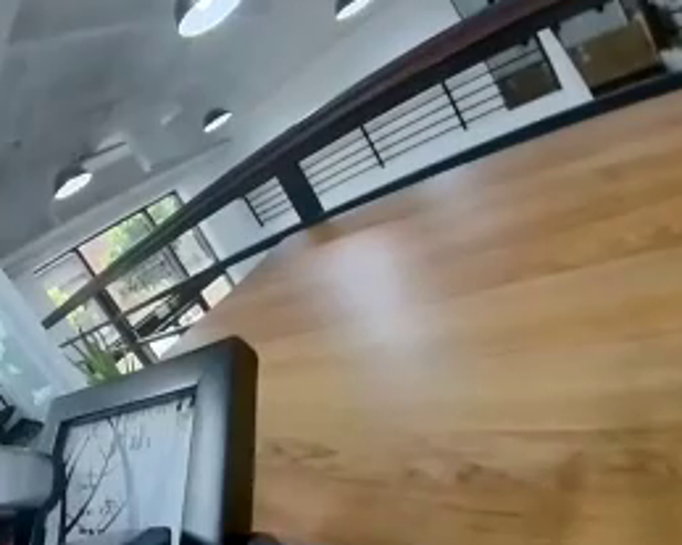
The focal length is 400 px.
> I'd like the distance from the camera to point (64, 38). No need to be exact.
307 centimeters.
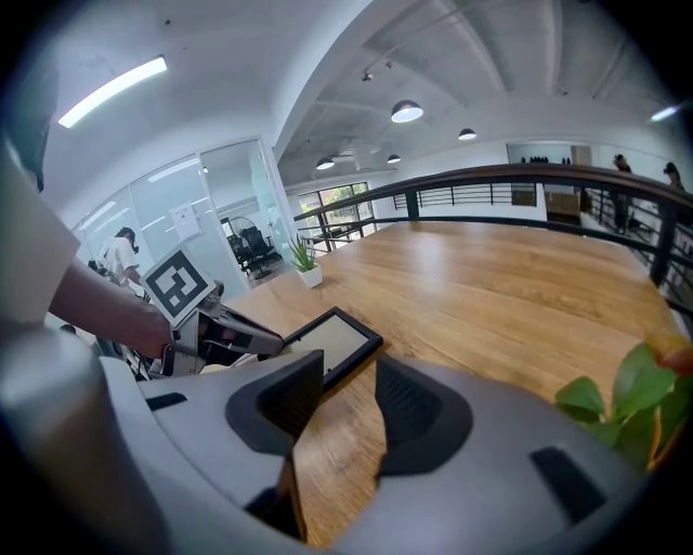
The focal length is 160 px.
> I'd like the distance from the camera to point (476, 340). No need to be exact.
16 centimeters.
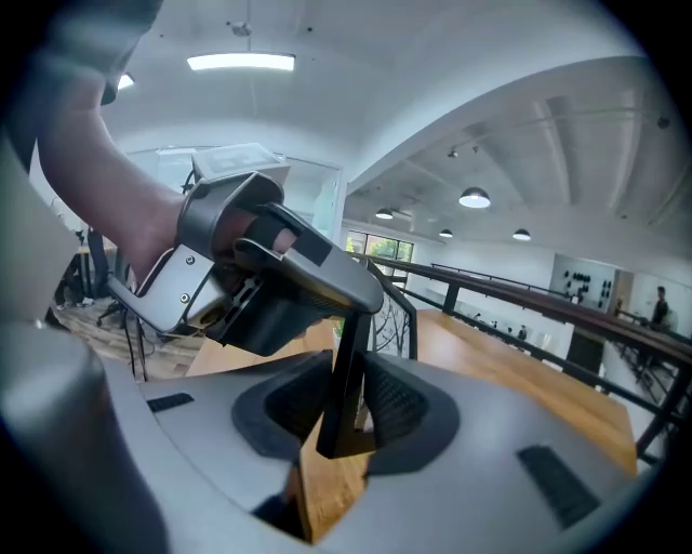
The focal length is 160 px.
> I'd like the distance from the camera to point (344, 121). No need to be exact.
216 centimeters.
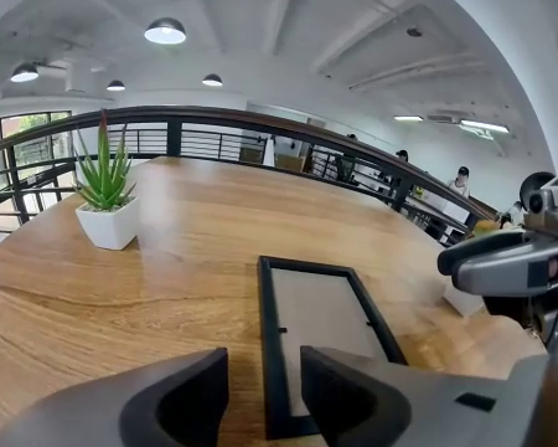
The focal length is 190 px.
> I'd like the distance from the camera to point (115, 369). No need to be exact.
6 centimeters.
